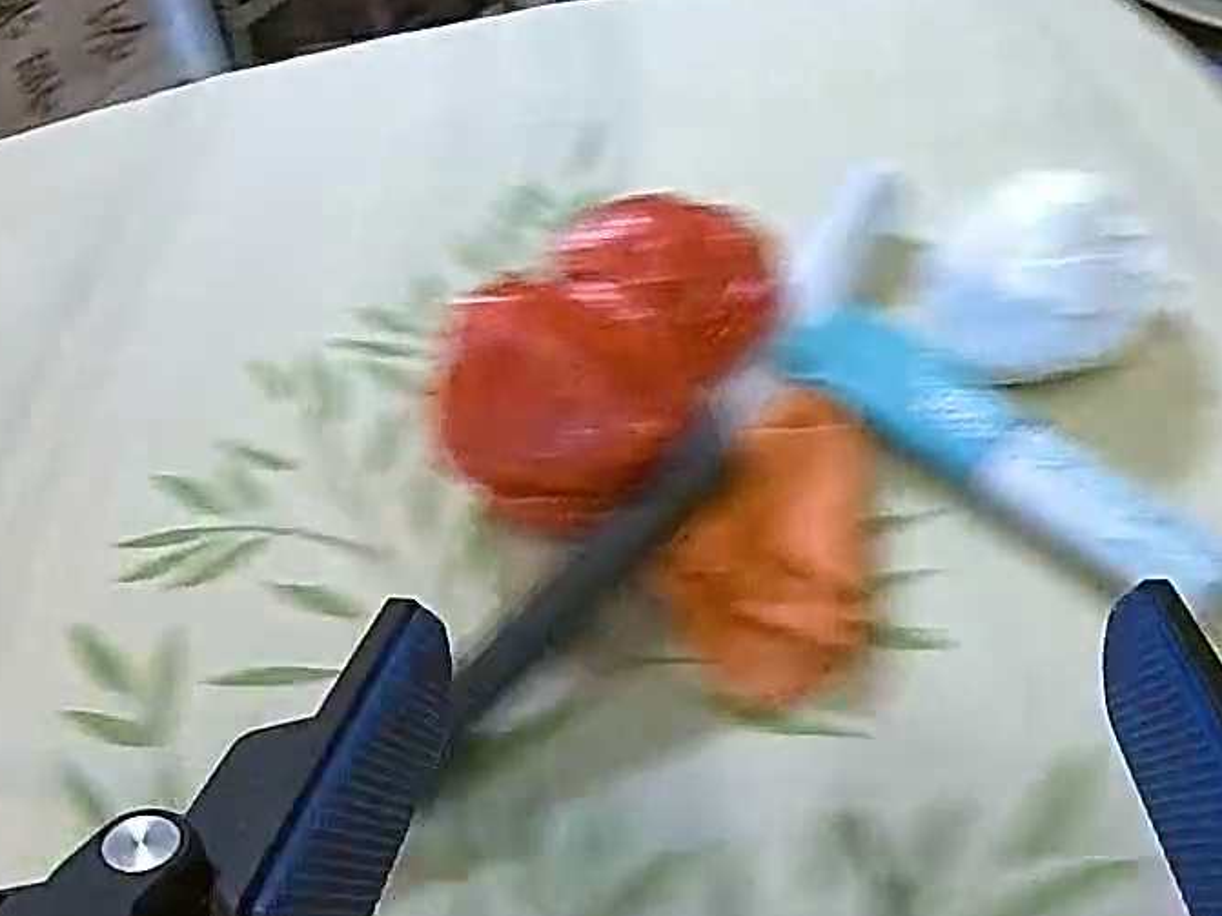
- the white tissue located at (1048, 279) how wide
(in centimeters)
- 4.2 cm
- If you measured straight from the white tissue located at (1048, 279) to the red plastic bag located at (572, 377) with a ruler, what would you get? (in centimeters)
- 8.4 cm
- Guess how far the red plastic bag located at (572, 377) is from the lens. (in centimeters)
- 16.8 cm
